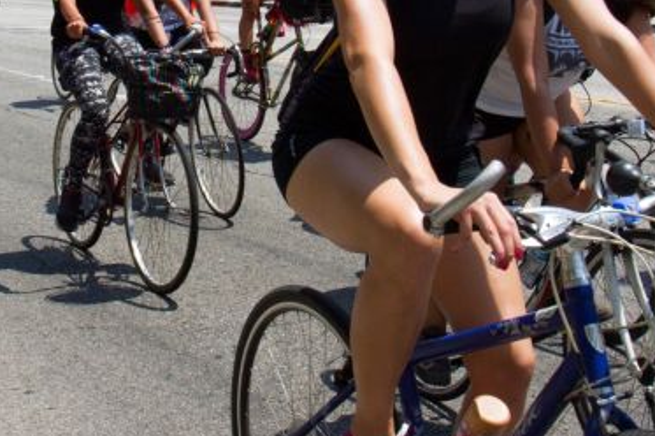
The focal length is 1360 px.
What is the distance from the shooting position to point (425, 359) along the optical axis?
3001 mm

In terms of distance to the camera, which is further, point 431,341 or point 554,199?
point 554,199

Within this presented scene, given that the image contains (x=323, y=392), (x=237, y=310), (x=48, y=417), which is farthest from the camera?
(x=237, y=310)

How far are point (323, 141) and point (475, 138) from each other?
60 centimetres

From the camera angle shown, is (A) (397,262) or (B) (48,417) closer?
(A) (397,262)

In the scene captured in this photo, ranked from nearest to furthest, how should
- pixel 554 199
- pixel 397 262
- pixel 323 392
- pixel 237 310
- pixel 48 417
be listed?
pixel 397 262 → pixel 323 392 → pixel 554 199 → pixel 48 417 → pixel 237 310

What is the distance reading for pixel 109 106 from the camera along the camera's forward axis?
699 cm

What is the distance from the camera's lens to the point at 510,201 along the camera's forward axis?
3.52 metres

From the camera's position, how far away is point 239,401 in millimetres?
3622

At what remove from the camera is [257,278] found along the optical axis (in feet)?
22.5

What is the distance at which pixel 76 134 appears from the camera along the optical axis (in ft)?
23.3

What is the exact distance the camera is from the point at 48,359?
566 centimetres

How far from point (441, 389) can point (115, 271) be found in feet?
11.5

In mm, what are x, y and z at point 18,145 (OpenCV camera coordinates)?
(-2679, -631, 11736)

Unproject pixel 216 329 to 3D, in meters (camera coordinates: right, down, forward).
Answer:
(-0.49, 0.49, 6.02)

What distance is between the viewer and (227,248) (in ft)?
24.8

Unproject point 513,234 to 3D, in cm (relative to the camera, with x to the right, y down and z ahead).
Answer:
(32, 3, 233)

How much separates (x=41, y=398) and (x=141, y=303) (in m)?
1.38

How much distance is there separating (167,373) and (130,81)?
169 cm

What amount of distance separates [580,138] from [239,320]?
341 centimetres

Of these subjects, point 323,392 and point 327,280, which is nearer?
point 323,392

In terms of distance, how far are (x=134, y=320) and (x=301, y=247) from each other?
1514 millimetres

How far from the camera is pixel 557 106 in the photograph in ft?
16.8
